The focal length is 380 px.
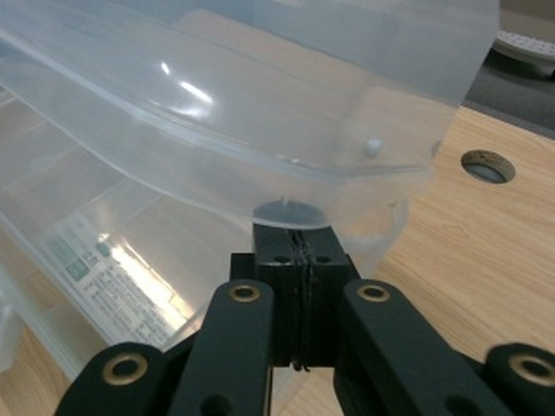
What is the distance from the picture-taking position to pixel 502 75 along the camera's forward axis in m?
1.63

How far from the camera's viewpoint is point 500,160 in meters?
0.39

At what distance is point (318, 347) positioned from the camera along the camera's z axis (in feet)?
0.28

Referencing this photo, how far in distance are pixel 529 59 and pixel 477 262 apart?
1.69 meters

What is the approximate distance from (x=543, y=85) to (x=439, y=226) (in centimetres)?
163.8

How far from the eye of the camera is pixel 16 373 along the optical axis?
0.786 feet

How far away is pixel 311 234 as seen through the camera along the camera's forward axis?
0.336 ft

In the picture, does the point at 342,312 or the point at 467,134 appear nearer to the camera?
the point at 342,312

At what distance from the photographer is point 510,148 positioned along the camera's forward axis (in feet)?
1.33

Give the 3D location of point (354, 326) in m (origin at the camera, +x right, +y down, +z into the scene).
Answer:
(0.014, 0.021, 0.069)

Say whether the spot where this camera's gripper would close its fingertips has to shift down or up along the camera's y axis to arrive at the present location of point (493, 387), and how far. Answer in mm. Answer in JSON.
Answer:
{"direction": "down", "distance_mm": 19}

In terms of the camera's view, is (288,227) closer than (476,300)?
Yes

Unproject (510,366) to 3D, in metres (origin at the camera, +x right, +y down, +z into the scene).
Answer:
(0.035, 0.024, 0.058)

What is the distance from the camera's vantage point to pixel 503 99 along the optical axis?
1515 mm

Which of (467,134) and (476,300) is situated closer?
(476,300)

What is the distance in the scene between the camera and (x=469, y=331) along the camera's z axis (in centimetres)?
27.0

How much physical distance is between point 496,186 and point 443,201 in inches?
2.35

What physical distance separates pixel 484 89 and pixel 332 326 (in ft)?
5.79

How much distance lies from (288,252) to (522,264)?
29.2 centimetres

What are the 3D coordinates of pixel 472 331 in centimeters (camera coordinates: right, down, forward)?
(13.5, 8.6, 27.0)

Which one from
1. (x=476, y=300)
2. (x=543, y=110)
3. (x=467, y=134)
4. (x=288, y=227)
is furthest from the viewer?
(x=543, y=110)

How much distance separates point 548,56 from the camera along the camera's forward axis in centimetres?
157.3

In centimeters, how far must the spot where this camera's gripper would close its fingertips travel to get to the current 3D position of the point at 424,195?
28.0

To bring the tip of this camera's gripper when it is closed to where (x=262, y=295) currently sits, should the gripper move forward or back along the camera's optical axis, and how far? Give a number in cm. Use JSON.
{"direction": "back", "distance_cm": 3.9}

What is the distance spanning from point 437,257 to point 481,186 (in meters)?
0.10

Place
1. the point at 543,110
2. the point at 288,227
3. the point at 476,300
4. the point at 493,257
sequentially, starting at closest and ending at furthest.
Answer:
the point at 288,227, the point at 476,300, the point at 493,257, the point at 543,110

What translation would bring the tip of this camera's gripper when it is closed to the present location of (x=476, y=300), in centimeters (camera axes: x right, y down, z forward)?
(14.5, 6.0, 17.4)
